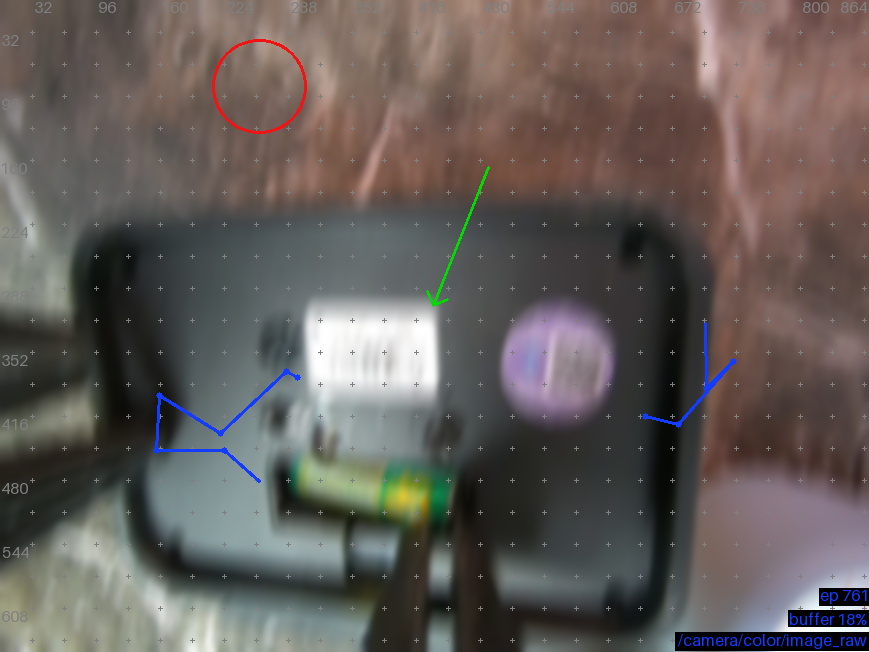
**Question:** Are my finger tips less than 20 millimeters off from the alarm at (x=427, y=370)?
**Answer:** nope

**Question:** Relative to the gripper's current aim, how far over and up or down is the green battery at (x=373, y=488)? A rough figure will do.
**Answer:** left 16 millimeters, then up 7 millimeters

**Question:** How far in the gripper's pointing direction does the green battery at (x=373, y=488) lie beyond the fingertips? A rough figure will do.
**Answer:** 6 millimeters

